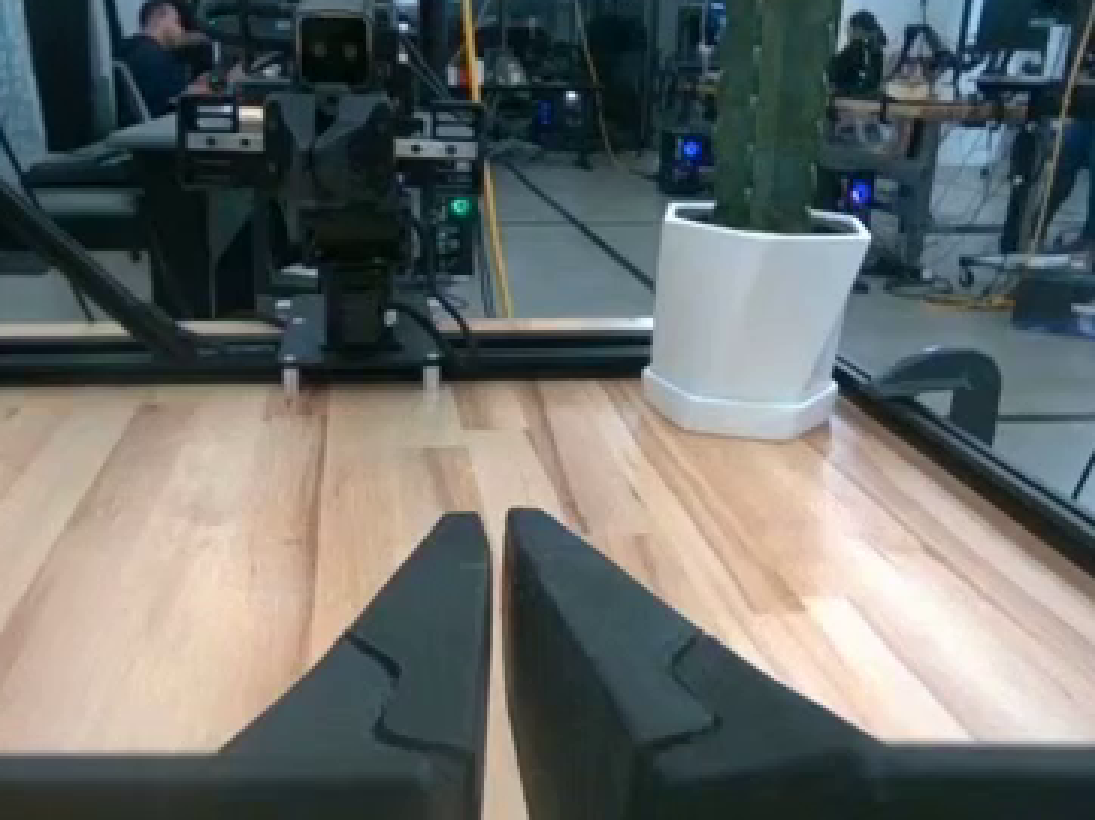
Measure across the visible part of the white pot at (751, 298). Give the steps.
Actual span ~ 13.4 cm
Opposite edges: (742, 434), (766, 235)
Span in pixels = sqrt((766 - 742)**2 + (434 - 235)**2) = 200 px
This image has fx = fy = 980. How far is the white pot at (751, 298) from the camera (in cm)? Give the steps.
Distance from the camera = focal length * actual span / span in pixels = 980 * 13.4 / 200 = 65.7 cm
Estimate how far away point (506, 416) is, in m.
0.70
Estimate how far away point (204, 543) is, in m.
0.52
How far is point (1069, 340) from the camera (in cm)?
395.1
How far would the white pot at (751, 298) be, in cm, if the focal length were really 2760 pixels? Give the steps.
Distance from the camera = focal length * actual span / span in pixels = 2760 * 13.4 / 200 = 184.9 cm
